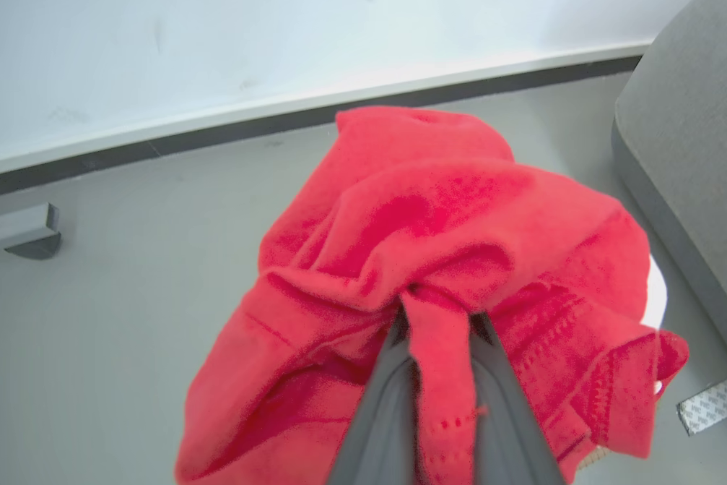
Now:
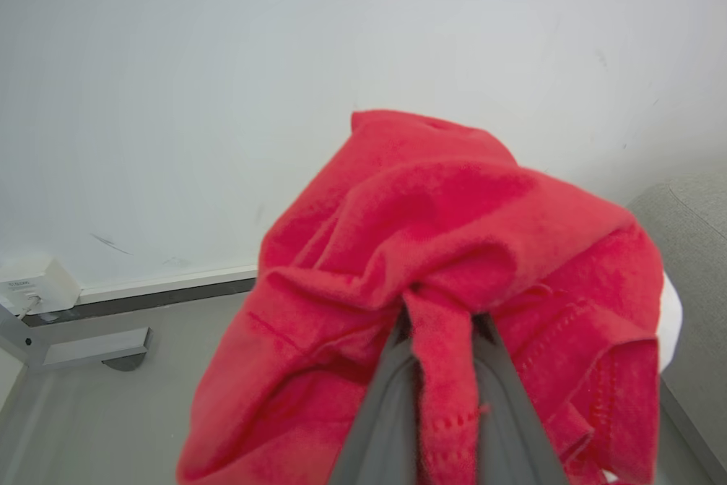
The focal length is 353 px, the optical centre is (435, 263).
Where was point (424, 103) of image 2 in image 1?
out of view
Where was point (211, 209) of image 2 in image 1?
[86, 29]
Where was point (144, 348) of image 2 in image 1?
[50, 230]
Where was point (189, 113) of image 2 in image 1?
out of view
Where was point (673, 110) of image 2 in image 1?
out of view
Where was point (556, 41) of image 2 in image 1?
out of view
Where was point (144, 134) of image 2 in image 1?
out of view
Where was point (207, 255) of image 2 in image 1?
[106, 103]
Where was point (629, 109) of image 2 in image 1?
out of view
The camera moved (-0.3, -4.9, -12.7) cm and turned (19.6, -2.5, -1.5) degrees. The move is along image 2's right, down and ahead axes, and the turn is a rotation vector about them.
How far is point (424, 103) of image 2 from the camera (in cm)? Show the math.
Match in image 1: out of view, so can't triangulate
Depth ≈ 59.5 cm
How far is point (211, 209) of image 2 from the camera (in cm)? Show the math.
Match in image 1: (86, 29)
Lens distortion: too large to triangulate
Depth ≈ 62.7 cm
